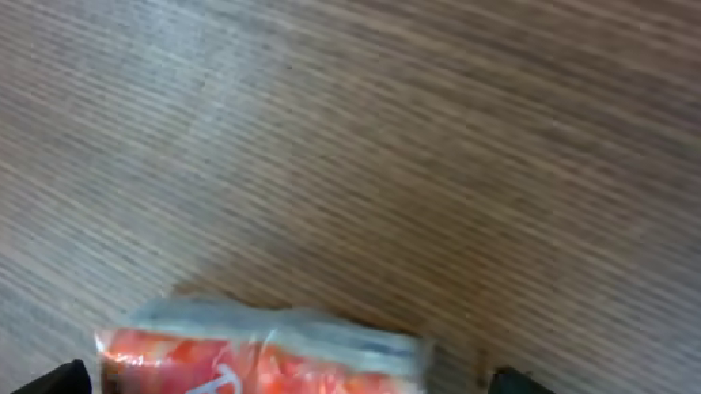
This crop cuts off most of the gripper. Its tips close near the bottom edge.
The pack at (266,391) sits 0.4 in from the gripper's fingertips.
